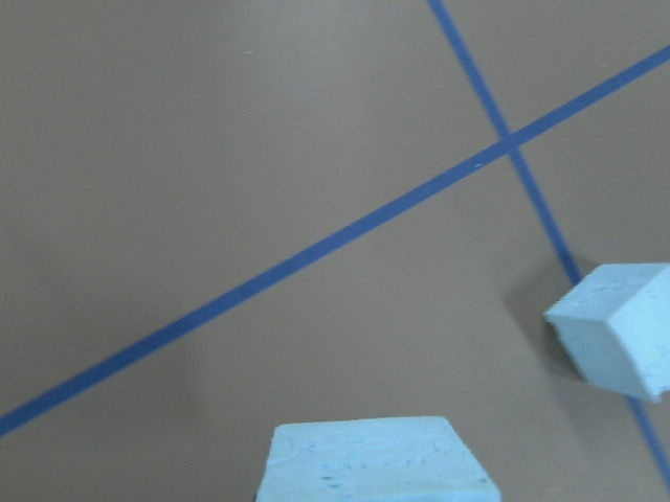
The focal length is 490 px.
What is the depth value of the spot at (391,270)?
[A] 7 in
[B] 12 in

B

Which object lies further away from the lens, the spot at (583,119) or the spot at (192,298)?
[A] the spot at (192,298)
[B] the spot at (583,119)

B

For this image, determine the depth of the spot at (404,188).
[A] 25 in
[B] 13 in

B

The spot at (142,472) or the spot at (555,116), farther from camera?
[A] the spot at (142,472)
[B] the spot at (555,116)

B

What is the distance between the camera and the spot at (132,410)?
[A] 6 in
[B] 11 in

B

